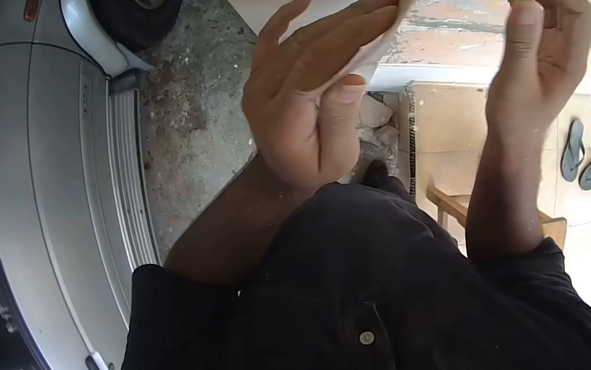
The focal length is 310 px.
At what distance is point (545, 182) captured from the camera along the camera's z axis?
3.430 feet

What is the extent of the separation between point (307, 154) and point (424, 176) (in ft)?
3.55

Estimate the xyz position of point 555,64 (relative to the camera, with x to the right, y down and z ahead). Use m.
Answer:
(0.166, -0.076, 0.135)

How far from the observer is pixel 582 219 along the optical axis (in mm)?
1029

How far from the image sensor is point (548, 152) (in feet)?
3.32

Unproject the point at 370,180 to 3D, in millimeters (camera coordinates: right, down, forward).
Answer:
(339, -18, 1367)

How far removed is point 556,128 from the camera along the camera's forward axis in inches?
39.58

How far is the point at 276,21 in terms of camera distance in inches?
7.05

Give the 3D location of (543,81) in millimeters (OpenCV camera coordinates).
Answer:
(157, -65, 142)

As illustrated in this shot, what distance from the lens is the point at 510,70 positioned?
0.14 meters

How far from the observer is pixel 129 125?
3.805 ft

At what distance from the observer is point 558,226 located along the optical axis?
60.9 centimetres

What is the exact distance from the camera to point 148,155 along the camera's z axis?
1.52 m
